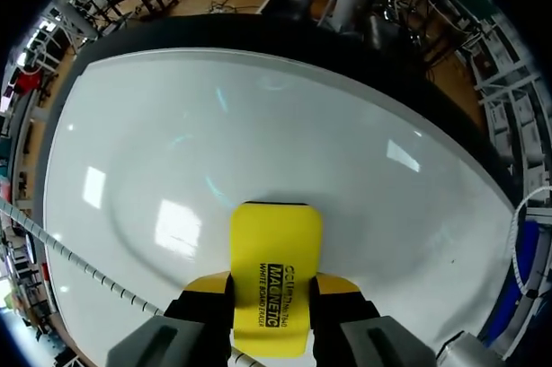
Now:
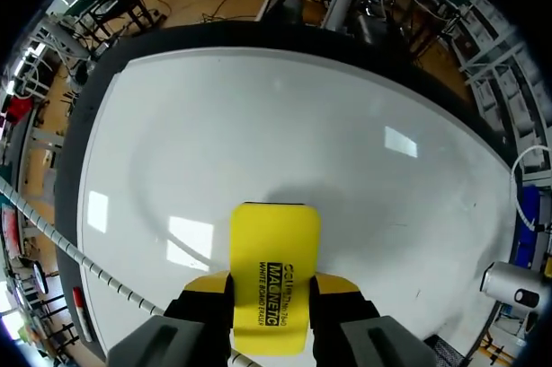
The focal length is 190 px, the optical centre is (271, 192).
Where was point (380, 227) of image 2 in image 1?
hidden
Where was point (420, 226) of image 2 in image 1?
hidden
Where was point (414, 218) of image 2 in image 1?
hidden
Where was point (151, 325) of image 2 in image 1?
on the gripper
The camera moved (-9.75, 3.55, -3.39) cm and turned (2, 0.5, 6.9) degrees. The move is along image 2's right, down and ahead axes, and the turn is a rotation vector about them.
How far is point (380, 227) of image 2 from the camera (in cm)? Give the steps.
In image 1: hidden, so can't triangulate
Depth ≈ 15.4 cm
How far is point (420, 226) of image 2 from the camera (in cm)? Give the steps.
In image 1: hidden, so can't triangulate
Depth ≈ 15.3 cm
